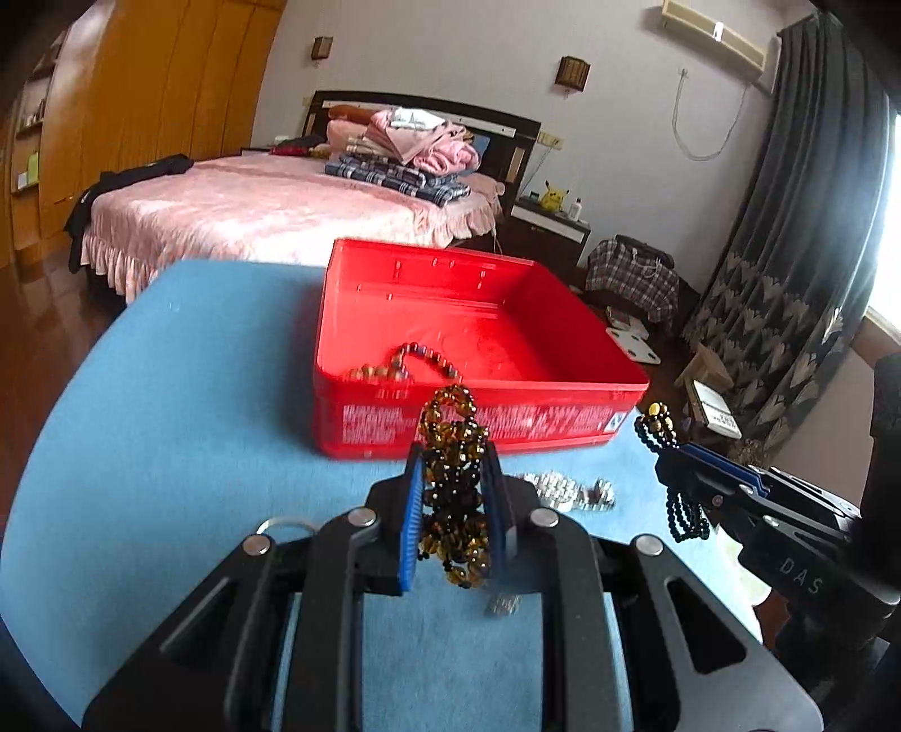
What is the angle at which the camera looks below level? 36°
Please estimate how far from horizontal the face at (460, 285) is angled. 89°
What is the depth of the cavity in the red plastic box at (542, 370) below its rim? 0.065 metres
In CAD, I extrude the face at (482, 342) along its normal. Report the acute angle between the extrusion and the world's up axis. 1°
